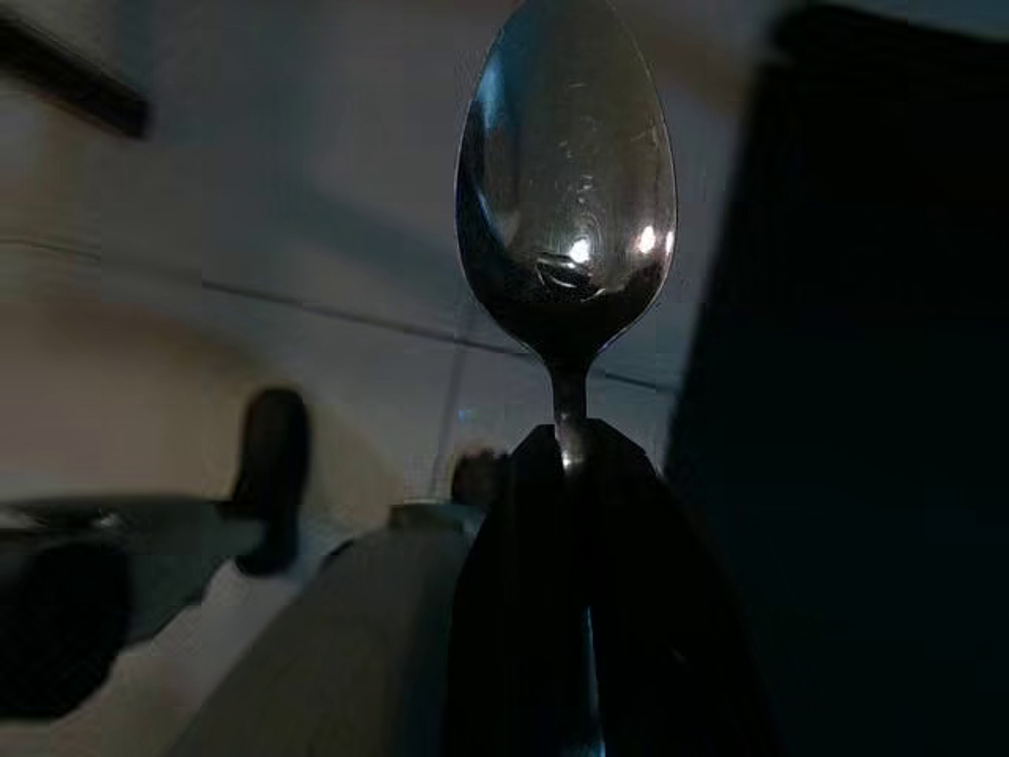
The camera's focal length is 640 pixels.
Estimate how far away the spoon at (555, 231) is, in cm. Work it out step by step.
Actual size: about 3.9 cm
Endpoints: (456, 231), (675, 231)
Apparent size = 675 - 456 = 219 px
Distance from the camera = focal length * actual size / apparent size = 640 * 3.9 / 219 = 11.4 cm
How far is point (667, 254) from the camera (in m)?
0.111
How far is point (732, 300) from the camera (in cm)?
61.6
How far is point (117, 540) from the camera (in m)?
0.400
